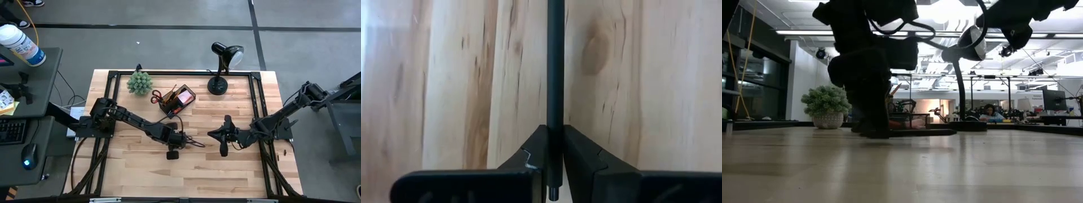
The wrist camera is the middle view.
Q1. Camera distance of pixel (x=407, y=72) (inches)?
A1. Somewhere near 4.8 inches.

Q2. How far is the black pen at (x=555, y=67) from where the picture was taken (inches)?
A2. The camera is 3.9 inches from the black pen at (x=555, y=67).

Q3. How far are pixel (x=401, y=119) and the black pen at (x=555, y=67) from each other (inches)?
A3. About 4.3 inches.

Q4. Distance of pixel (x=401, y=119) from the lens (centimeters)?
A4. That's 12.3 centimeters.

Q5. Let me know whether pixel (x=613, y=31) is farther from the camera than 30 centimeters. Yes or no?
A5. no

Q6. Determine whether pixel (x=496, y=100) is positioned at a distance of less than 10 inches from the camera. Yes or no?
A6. yes

